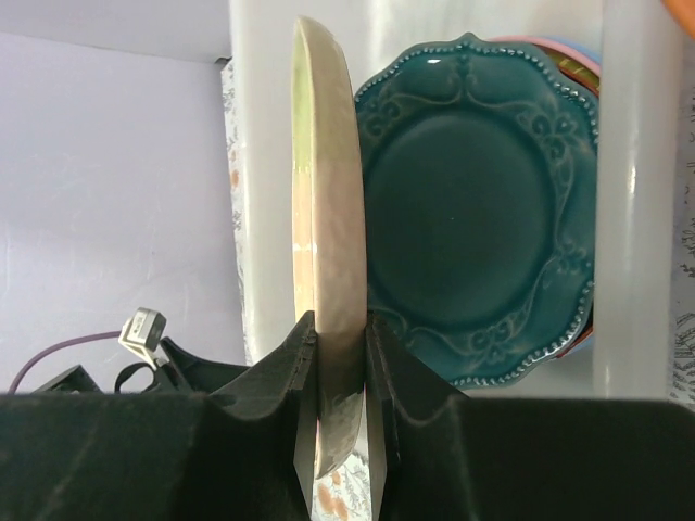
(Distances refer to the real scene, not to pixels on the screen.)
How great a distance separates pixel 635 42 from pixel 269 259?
29.1 cm

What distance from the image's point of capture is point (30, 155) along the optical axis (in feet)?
2.035

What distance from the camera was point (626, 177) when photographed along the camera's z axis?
4.65 inches

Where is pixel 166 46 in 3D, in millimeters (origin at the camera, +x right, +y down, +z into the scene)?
(-285, -345, 665)

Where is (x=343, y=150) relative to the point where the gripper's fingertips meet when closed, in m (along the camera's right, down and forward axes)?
(0.000, -0.050, -0.033)

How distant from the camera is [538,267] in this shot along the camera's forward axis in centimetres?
21.8

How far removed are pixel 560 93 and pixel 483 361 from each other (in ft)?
0.462

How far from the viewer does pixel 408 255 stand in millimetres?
281

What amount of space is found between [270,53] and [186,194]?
45.1 cm

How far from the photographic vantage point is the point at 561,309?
0.674 feet

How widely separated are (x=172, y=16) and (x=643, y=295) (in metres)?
0.653

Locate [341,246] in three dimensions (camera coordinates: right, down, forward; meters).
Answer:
(-0.002, -0.005, 0.117)

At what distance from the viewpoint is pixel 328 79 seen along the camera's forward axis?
12.0cm

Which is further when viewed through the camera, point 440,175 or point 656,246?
point 440,175

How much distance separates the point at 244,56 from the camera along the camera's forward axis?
13.53 inches

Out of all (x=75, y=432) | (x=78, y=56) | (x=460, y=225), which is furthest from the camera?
(x=78, y=56)

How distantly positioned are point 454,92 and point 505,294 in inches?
4.56

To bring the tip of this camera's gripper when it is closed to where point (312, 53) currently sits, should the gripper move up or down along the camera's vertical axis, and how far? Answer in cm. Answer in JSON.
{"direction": "up", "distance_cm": 8.0}

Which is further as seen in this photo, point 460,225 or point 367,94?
point 367,94

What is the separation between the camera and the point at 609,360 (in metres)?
0.130

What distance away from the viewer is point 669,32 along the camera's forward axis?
109 mm

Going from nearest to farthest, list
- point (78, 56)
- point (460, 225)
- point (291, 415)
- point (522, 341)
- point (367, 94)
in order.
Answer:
point (291, 415)
point (522, 341)
point (460, 225)
point (367, 94)
point (78, 56)

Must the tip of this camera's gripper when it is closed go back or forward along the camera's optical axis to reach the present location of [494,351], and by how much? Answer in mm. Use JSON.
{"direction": "forward", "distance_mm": 83}

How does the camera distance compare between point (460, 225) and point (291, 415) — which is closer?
point (291, 415)

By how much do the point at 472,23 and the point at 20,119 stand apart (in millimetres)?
645

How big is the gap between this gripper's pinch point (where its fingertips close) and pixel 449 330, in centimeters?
13.0

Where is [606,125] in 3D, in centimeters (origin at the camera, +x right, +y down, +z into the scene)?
(7.5, -4.0, 12.2)
